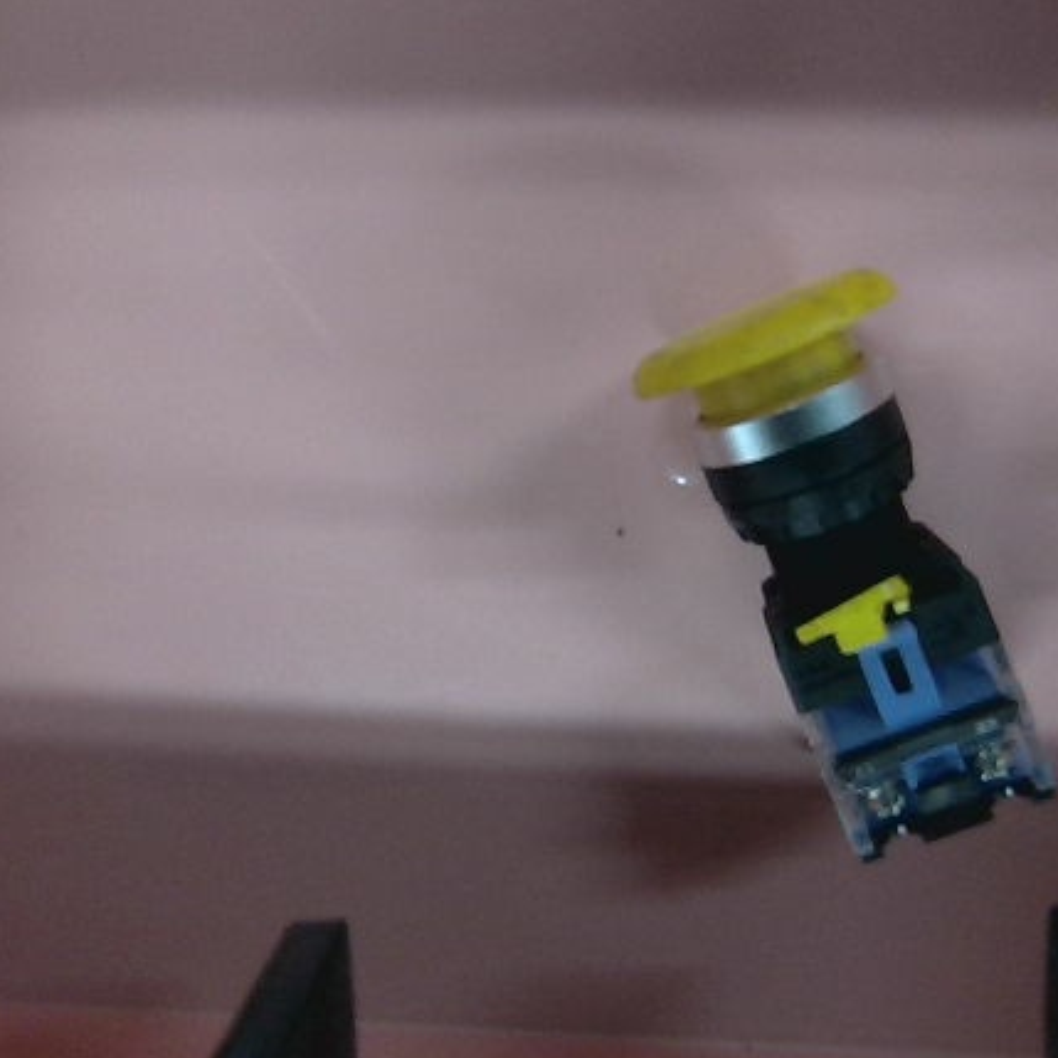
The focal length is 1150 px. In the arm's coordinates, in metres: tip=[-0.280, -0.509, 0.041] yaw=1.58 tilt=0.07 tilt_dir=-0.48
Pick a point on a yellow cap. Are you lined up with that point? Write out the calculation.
Yellow cap: pixel (775, 353)
Where the gripper would land: (684, 824)
Error right in the image: about 0.012 m
Error up in the image: about 0.081 m
Image right, in the arm's axes = (cos(yaw), sin(yaw)) = (cos(1.58), sin(1.58)) = (-0.009, 1.000)
Image up, in the arm's axes = (-sin(yaw), cos(yaw)) = (-1.000, -0.009)
Move = error right * image right + error up * image up = 0.012 * (-0.009, 1.000) + 0.081 * (-1.000, -0.009) = (-0.081, 0.011) m
New position = tip + move = (-0.280, -0.509) + (-0.081, 0.011) = (-0.361, -0.498) m
Length of the move = sqrt((-0.081)^2 + 0.011^2) = 0.082 m
Lined up (within 0.02 m)? 0.082 >= 0.02, so no
